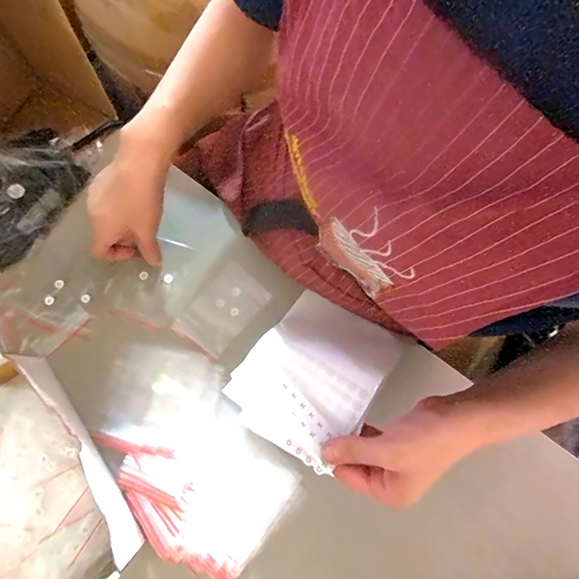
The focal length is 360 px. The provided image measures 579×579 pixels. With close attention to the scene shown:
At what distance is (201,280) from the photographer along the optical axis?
448 millimetres

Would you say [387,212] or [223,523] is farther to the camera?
[223,523]

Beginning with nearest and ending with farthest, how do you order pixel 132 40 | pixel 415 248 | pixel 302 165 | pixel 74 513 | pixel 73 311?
pixel 415 248, pixel 302 165, pixel 74 513, pixel 73 311, pixel 132 40

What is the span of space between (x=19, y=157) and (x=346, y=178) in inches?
14.72

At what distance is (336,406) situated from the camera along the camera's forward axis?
1.134 ft

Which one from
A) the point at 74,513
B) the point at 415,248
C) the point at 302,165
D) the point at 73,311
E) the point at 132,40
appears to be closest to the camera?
the point at 415,248

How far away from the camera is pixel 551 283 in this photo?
0.19m

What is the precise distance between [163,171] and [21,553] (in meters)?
0.40

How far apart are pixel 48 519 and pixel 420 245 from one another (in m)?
0.43

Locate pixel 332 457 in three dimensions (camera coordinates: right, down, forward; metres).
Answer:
(0.038, 0.148, 0.316)

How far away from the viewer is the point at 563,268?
185 mm

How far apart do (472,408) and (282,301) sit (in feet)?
0.75

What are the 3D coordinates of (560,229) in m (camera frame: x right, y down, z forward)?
(0.134, -0.029, 0.177)

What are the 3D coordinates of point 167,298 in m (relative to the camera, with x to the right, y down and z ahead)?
(-0.149, 0.011, 0.439)

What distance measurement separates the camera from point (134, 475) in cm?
37.5

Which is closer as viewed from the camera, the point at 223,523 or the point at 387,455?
the point at 387,455

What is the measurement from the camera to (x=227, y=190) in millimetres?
471

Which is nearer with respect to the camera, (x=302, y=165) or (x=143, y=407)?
(x=302, y=165)

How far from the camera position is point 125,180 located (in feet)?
1.18

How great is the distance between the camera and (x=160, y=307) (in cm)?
43.5

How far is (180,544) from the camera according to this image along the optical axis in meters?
0.35

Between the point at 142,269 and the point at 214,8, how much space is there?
29.2cm

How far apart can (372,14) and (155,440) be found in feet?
1.34
